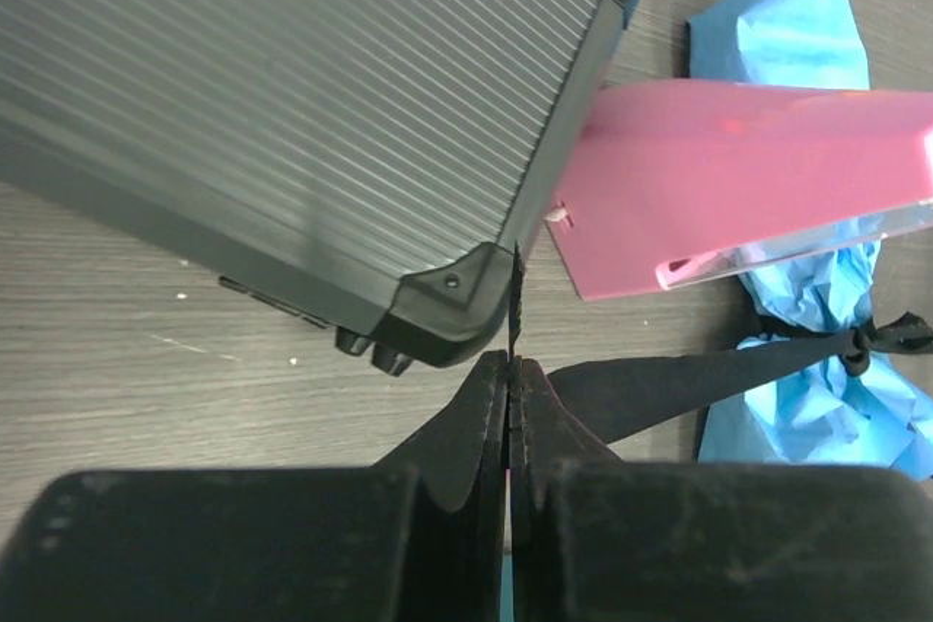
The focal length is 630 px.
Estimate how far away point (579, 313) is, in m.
0.39
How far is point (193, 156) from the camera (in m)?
0.18
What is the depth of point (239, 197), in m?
0.19
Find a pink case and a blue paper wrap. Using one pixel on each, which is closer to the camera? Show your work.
Pink case: pixel (732, 176), depth ≈ 27.1 cm
Blue paper wrap: pixel (776, 35), depth ≈ 37.8 cm
Depths: 27.1 < 37.8
Closer to the camera: pink case
